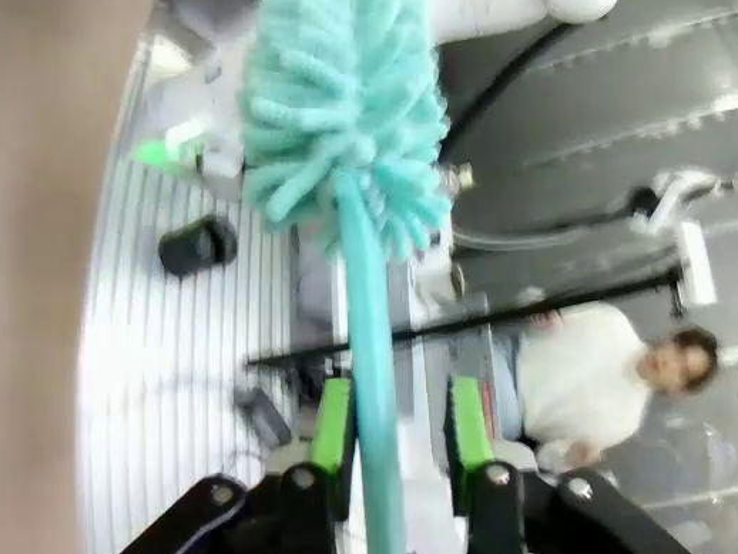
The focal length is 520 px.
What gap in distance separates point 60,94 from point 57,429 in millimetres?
373

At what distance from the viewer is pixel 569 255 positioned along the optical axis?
99.55 inches

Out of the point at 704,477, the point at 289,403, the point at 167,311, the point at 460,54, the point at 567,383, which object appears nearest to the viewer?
the point at 167,311

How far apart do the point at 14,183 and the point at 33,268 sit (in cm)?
9.3

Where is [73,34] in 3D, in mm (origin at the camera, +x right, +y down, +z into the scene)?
(-370, -300, 521)

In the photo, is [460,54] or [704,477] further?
[460,54]

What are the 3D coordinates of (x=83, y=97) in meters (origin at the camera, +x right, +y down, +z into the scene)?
(-0.344, -0.214, 0.531)

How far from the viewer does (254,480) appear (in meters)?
0.82

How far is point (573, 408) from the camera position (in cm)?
155.3

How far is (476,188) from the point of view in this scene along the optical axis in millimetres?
2897

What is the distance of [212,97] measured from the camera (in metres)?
0.74

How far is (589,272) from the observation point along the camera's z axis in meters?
2.46

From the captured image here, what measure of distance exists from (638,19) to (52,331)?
10.564ft

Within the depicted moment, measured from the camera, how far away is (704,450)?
6.586 feet

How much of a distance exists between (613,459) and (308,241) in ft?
6.64

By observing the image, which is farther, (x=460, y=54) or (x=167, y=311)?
(x=460, y=54)

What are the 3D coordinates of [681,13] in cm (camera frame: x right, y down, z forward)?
(183.9, -153.5, 236.1)

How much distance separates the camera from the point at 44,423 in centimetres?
42.8

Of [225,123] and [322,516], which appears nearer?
[322,516]

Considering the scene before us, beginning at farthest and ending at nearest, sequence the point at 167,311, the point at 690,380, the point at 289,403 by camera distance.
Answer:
the point at 690,380
the point at 289,403
the point at 167,311

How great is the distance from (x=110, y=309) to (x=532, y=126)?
2642mm

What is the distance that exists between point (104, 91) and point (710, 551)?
2824 mm

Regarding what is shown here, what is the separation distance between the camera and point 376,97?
0.517 feet
